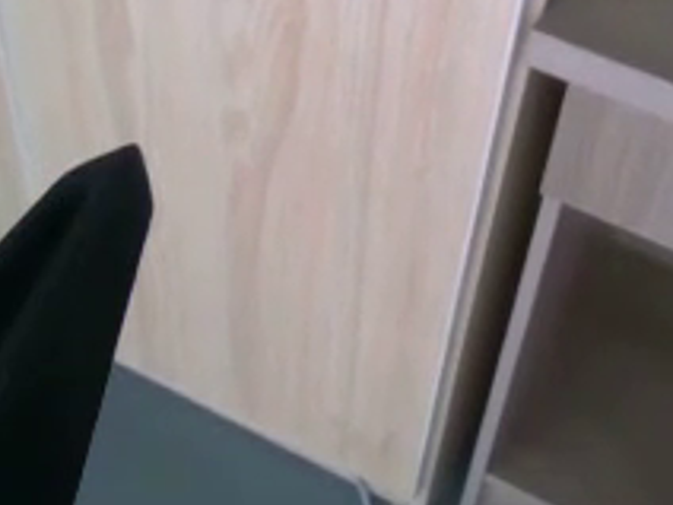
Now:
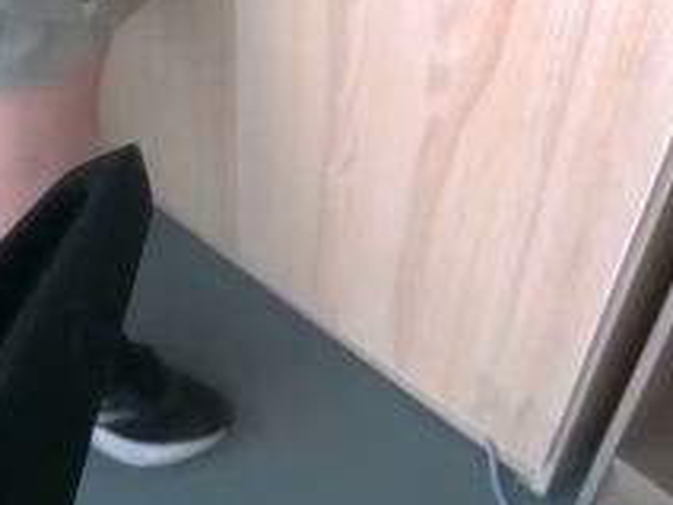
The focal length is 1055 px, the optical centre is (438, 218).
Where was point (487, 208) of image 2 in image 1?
[311, 252]
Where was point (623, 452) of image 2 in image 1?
[494, 469]
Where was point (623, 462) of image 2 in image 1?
[496, 478]
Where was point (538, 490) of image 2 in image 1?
out of view
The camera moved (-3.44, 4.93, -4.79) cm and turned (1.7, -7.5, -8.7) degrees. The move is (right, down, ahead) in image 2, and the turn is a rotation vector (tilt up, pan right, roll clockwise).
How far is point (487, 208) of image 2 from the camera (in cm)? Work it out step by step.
Match in image 1: (311, 252)
Lens distortion: small
Corrected for the turn = (311, 252) rotated by (-1.7, 7.5, 8.7) degrees = (443, 274)
Shift in y = 274 - 208 = 66 px
Pixels from centre = 274 - 218 = 56 px
Depth = (focal length * move down - pixels from centre * move ahead) / shift = (1055 * 4.93 - 56 * (-4.79)) / 66 = (5201.15 - (-268.24)) / 66 = 5469.39 / 66 = 82.9 cm
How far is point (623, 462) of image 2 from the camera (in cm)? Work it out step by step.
Match in image 1: (496, 478)
Lens distortion: small
Corrected for the turn = (496, 478) rotated by (-1.7, 7.5, 8.7) degrees = (593, 532)
Shift in y = 532 - 462 = 70 px
Pixels from centre = 532 - 218 = 314 px
Depth = (focal length * move down - pixels from centre * move ahead) / shift = (1055 * 4.93 - 314 * (-4.79)) / 70 = (5201.15 - (-1504.06)) / 70 = 6705.21 / 70 = 95.8 cm
